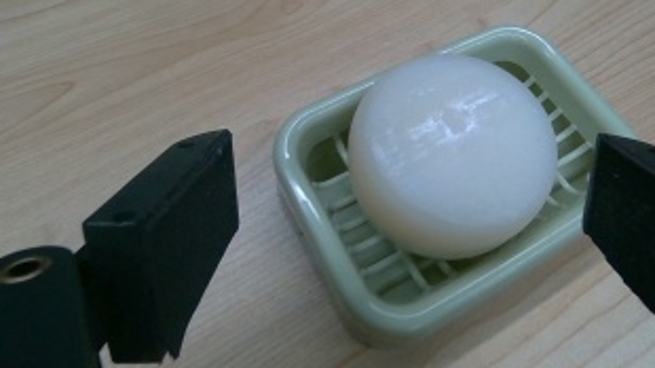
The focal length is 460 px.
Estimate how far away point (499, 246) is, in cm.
14.8
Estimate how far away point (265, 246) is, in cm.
17.2
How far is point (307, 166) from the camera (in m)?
0.164
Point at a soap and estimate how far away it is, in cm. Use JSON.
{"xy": [451, 155], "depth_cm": 13.5}
